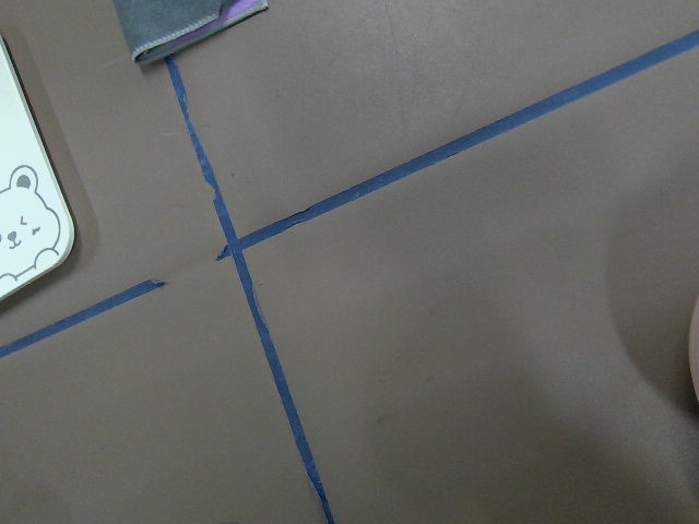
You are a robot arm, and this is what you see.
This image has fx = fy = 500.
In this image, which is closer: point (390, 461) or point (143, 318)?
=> point (390, 461)
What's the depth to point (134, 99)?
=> 17.8 inches
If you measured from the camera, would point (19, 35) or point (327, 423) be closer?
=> point (327, 423)
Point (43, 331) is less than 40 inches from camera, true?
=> yes
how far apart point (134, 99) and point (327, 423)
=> 12.9 inches
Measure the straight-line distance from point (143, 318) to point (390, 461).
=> 9.6 inches
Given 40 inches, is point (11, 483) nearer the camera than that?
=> yes
